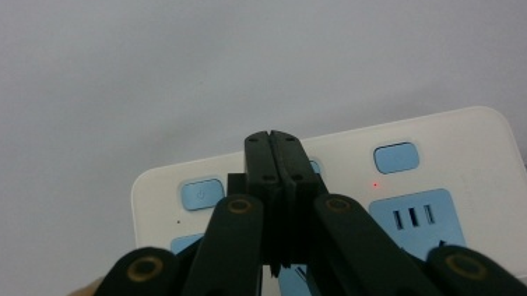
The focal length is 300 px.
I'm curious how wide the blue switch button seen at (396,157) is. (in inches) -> 0.4
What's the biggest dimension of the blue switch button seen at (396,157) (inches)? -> 0.7
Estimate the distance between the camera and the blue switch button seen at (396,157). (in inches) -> 5.0
